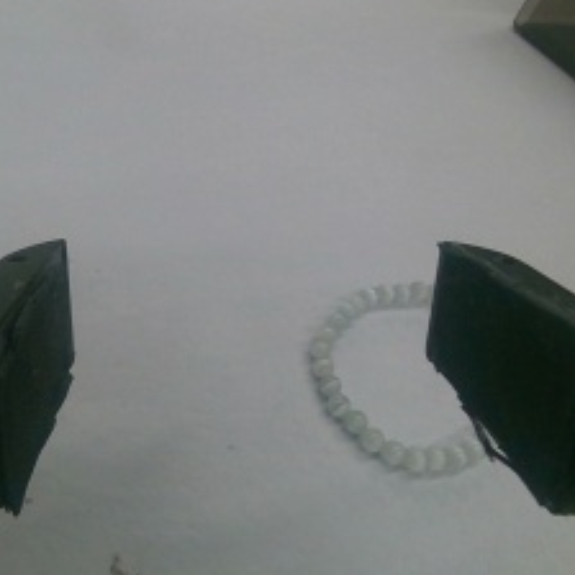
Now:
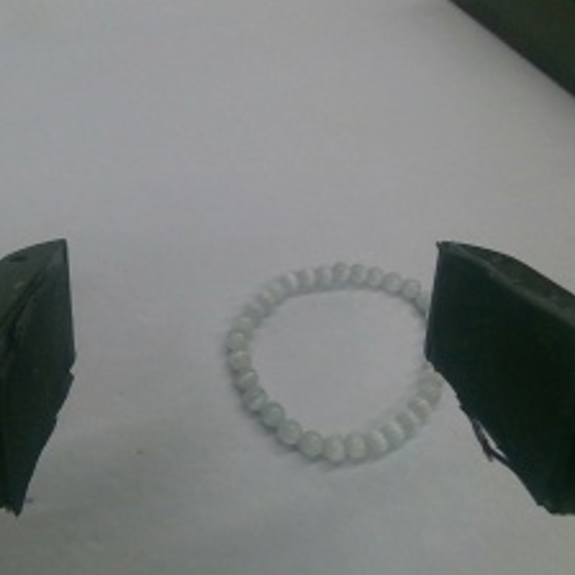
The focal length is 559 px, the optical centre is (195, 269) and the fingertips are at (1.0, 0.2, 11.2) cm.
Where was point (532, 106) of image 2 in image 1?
out of view
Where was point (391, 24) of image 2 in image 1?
[458, 53]
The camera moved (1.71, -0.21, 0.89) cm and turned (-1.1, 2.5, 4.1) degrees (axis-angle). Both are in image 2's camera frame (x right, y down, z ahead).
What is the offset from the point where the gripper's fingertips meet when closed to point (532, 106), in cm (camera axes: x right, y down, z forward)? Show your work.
In image 1: out of view, so can't triangulate
Estimated depth ≈ 26.8 cm
Right of the camera ≈ 16.3 cm
Down from the camera ≈ -7.9 cm
From the fingertips = (right, down, depth) - fingertips = (16.3, -7.9, 26.8) - (1.0, 0.2, 11.2) = (15.3, -8.1, 15.6) cm
Would closing now pinch that exact spot? no
